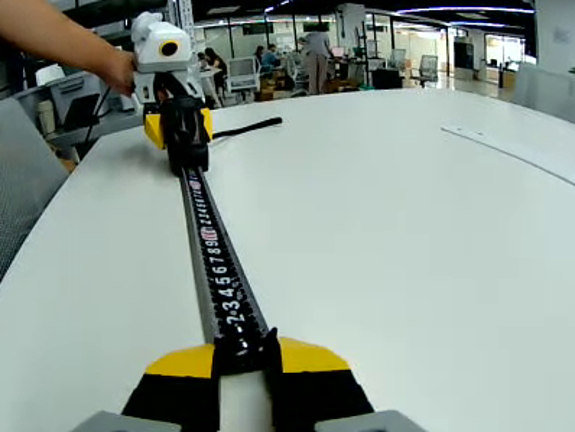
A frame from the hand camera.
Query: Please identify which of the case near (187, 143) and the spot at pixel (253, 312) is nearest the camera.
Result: spot at pixel (253, 312)
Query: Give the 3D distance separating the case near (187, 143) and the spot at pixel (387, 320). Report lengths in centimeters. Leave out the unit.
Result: 26.3
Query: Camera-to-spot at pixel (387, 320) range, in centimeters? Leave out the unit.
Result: 14.0
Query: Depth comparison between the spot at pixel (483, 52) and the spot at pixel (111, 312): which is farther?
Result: spot at pixel (483, 52)
